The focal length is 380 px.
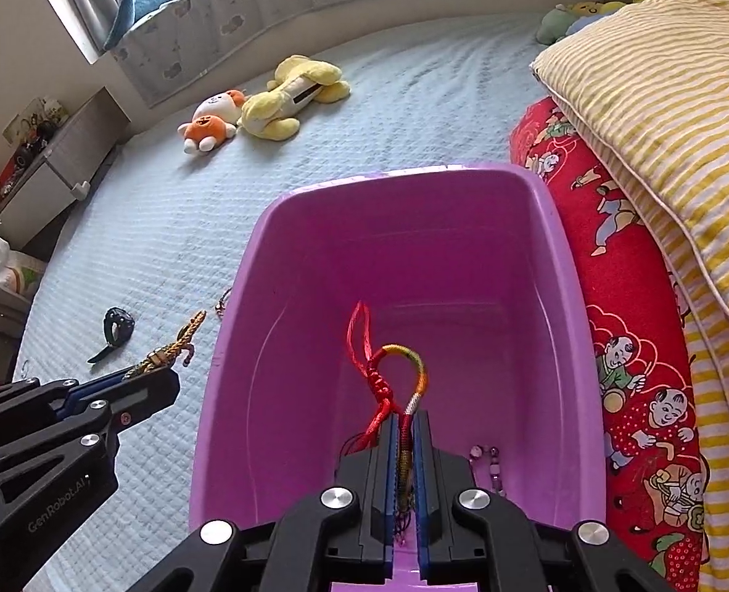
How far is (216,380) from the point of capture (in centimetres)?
25.6

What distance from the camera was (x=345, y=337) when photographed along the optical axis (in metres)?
0.46

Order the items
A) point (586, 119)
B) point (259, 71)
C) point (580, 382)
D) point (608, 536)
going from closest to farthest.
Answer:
1. point (608, 536)
2. point (580, 382)
3. point (586, 119)
4. point (259, 71)

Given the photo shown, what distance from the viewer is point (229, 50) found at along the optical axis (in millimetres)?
986

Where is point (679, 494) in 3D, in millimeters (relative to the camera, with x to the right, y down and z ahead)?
(154, 94, 118)

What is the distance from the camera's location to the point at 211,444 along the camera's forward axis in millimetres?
232

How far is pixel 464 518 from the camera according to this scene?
69 millimetres

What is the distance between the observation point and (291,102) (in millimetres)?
747

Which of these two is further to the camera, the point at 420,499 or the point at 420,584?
the point at 420,584

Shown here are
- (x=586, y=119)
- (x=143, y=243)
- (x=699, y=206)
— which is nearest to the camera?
(x=699, y=206)

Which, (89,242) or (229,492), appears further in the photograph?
(89,242)

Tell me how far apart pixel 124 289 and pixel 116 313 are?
113mm

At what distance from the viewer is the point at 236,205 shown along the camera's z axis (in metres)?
0.68

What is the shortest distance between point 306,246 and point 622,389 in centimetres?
30.0

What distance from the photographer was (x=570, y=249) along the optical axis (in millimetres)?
244

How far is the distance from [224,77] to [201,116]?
403 millimetres

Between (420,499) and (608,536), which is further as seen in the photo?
(420,499)

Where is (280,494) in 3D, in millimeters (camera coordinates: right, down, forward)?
(-77, 169, 291)

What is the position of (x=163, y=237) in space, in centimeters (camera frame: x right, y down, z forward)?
(-42.0, -13.1, 70.9)

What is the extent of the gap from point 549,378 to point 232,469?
0.24 meters

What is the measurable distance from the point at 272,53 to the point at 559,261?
1190 mm

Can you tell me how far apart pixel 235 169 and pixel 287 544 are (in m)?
0.80

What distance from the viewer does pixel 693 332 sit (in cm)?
13.7
